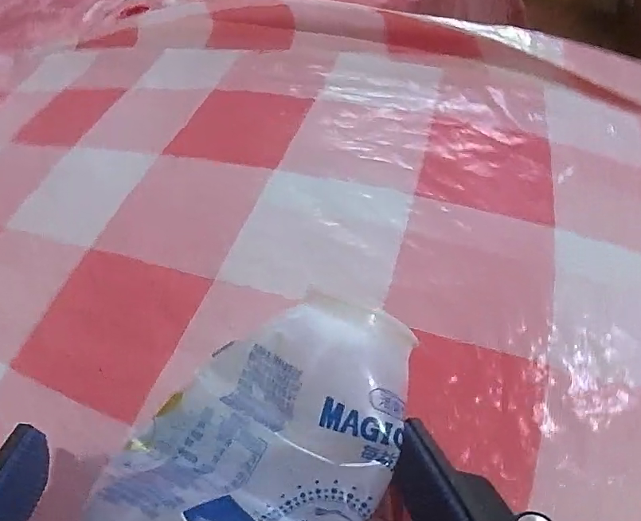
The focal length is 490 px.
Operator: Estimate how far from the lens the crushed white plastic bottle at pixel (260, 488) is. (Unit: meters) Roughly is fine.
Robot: Close to 0.09 m.
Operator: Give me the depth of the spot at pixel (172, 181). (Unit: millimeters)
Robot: I'd estimate 194 mm.
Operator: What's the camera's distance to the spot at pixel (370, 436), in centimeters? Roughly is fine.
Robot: Looks like 10 cm.
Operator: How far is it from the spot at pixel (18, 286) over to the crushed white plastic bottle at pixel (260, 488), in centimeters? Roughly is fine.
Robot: They're about 13 cm apart.
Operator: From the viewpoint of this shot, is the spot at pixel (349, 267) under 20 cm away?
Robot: Yes
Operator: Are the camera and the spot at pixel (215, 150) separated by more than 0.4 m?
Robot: No
